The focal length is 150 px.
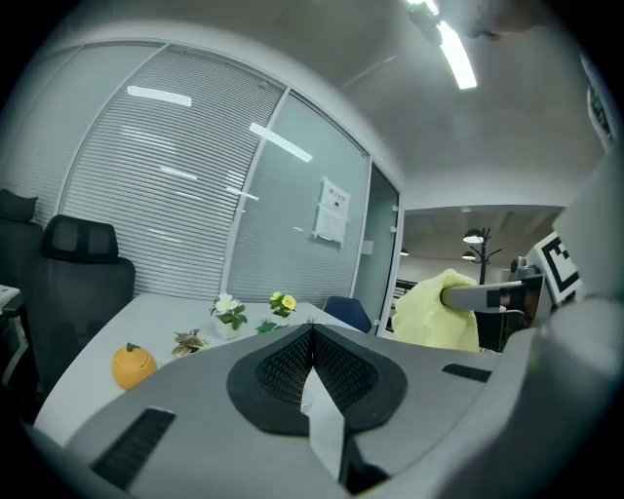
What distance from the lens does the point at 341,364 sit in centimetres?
7.1

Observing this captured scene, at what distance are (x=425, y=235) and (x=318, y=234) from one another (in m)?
3.187

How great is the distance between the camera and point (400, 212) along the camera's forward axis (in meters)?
2.102

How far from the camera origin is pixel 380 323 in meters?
1.979

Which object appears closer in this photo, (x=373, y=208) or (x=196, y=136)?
(x=196, y=136)

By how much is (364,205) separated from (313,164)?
715 mm

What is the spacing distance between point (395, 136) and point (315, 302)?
2728mm

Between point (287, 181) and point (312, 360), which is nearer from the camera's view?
point (312, 360)

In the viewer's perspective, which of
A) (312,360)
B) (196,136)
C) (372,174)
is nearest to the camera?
(312,360)

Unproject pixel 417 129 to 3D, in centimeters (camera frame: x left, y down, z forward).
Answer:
(-162.4, -187.6, 158.2)

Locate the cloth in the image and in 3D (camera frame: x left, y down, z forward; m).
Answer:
(442, 315), at (-0.172, 0.087, 0.148)

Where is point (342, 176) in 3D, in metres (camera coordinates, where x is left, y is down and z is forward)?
(-0.279, -0.681, 1.260)

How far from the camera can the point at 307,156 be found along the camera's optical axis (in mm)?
1021

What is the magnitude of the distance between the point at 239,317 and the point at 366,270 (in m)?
2.129

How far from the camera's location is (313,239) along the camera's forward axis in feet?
3.599

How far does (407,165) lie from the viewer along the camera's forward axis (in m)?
2.217

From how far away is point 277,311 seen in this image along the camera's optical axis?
565 mm

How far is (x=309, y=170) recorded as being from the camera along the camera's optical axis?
103.8 cm
